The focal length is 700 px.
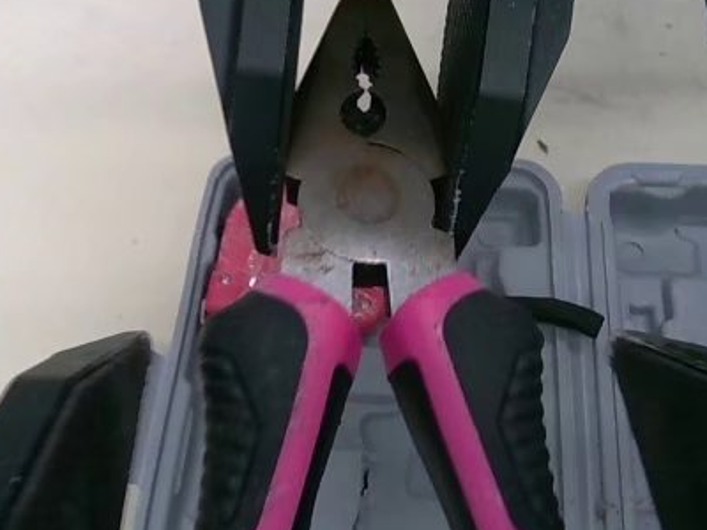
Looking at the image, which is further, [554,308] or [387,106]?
[554,308]

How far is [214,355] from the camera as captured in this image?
8.9 cm

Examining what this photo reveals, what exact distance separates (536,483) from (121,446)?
49 millimetres

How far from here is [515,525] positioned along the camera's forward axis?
0.077 meters

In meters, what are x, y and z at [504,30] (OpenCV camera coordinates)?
(0.023, -0.035, 0.106)

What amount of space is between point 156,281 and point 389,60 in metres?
0.155

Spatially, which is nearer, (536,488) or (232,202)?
(536,488)

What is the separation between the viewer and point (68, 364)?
0.078 metres

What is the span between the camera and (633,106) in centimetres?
27.2

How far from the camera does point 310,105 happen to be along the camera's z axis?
115 mm

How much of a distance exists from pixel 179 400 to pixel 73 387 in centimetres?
13.9

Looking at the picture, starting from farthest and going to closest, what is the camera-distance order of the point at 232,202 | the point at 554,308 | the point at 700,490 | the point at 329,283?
1. the point at 232,202
2. the point at 554,308
3. the point at 329,283
4. the point at 700,490

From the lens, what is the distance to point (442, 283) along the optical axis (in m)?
0.097

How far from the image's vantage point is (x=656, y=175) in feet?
0.756

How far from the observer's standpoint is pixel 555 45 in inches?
4.30

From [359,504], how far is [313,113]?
12.4 cm

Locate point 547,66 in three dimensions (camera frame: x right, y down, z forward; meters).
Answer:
(0.030, -0.031, 0.109)

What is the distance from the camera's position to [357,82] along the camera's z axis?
0.117 m

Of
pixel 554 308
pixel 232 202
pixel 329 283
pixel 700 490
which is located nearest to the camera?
pixel 700 490

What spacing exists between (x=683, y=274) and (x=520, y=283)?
0.053 m

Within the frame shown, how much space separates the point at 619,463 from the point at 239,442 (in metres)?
0.145

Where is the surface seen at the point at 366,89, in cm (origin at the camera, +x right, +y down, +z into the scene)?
(0.2, -3.0, 12.2)
